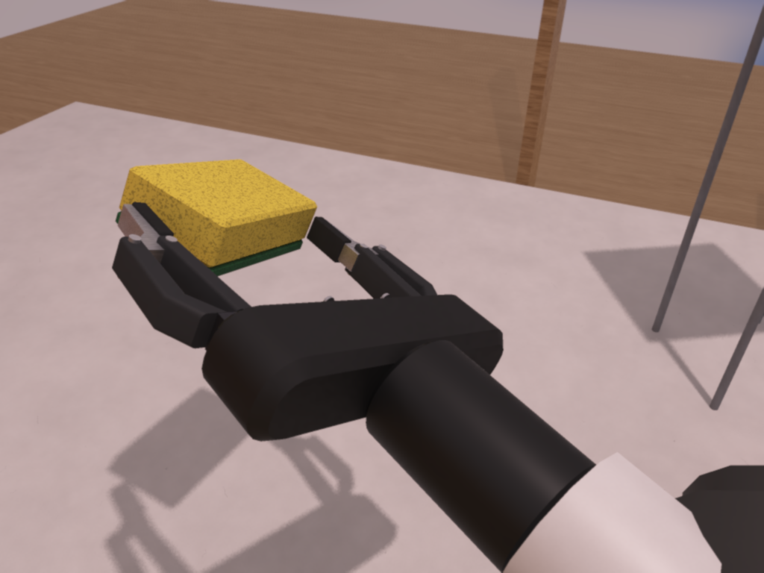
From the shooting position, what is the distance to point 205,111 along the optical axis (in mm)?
3287

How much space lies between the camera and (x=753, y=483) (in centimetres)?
32.8

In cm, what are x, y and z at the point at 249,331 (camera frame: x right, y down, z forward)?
(-4.2, 1.4, 20.3)

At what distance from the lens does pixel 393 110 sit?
10.980ft

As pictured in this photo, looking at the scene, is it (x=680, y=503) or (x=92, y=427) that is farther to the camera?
(x=92, y=427)

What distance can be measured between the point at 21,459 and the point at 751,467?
1.651 feet

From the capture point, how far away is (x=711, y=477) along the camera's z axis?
0.346 meters

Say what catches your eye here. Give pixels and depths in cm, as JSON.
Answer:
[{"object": "sponge", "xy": [223, 210], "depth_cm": 28.1}]

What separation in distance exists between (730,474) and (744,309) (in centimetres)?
38.9

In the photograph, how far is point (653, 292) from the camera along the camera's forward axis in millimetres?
686

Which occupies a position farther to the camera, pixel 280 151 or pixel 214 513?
pixel 280 151

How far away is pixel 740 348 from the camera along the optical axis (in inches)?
20.01

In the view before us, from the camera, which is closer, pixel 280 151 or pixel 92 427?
pixel 92 427

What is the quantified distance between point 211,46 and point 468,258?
401.7 cm

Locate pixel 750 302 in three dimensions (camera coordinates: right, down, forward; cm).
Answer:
(39.1, 1.7, 67.5)

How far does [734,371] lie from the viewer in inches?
20.54

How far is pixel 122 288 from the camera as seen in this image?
0.678m

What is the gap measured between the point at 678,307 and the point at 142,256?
59.0 centimetres
